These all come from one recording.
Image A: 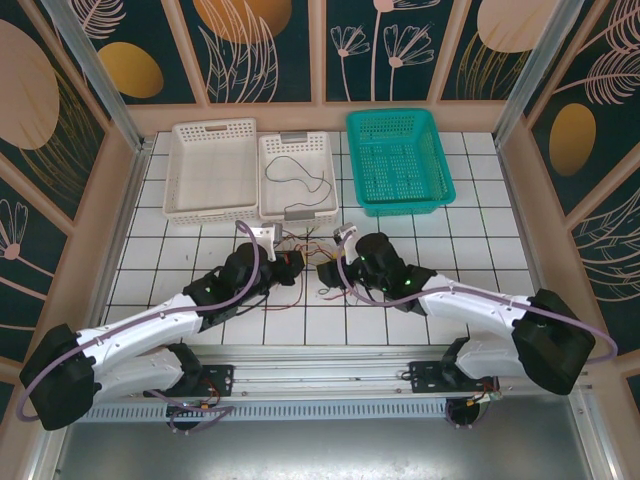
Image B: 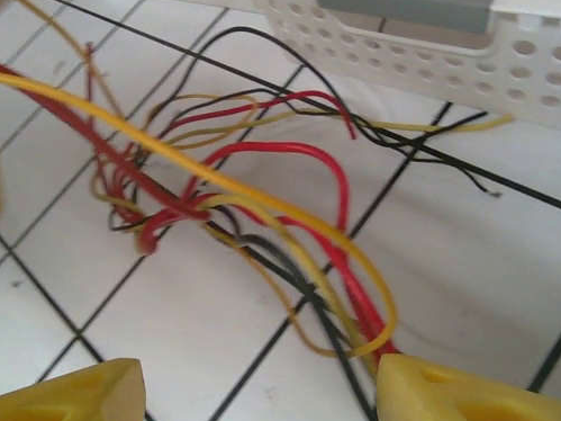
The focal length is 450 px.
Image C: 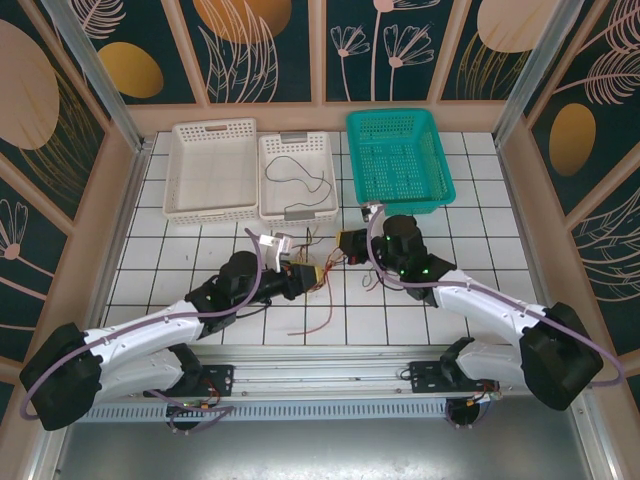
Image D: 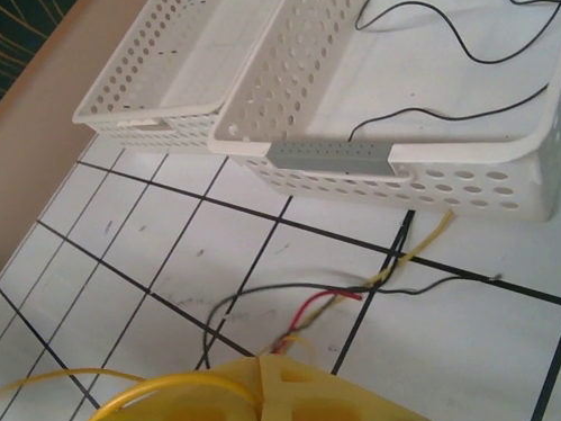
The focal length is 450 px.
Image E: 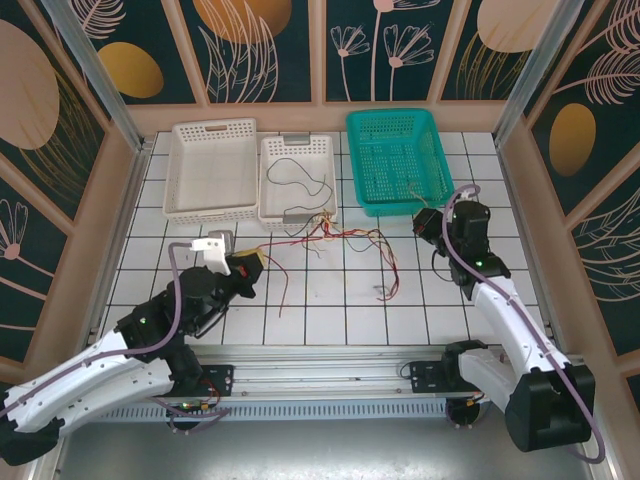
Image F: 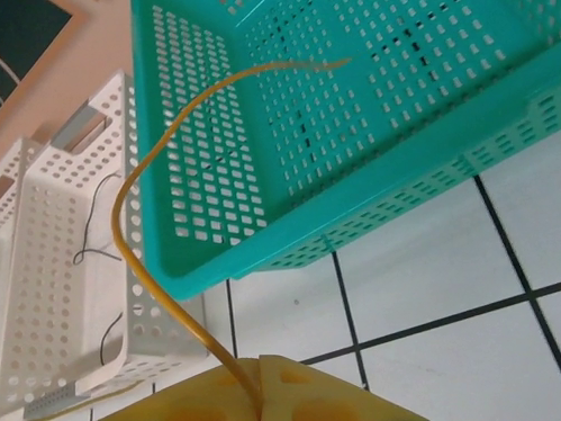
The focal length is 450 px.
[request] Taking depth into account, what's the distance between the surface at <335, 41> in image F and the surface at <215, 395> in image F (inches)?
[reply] About 13.6 inches.
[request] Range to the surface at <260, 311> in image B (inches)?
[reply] It's roughly 9.1 inches from the lens.
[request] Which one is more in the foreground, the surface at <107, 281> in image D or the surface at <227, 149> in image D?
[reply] The closer one is the surface at <227, 149> in image D.
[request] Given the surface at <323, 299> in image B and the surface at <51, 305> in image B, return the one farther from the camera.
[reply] the surface at <51, 305> in image B
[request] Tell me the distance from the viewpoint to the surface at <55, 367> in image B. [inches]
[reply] Depth: 9.8 inches.
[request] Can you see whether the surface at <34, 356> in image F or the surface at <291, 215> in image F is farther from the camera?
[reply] The surface at <34, 356> in image F, I'd say.
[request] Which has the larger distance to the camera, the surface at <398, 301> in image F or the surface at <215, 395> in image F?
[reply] It would be the surface at <398, 301> in image F.
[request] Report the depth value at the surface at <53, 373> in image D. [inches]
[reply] About 15.4 inches.
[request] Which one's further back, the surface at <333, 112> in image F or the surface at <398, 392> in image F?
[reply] That would be the surface at <333, 112> in image F.
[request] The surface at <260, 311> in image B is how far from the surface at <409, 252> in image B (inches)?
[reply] Just about 3.2 inches.
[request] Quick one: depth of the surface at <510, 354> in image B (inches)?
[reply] Around 7.5 inches.
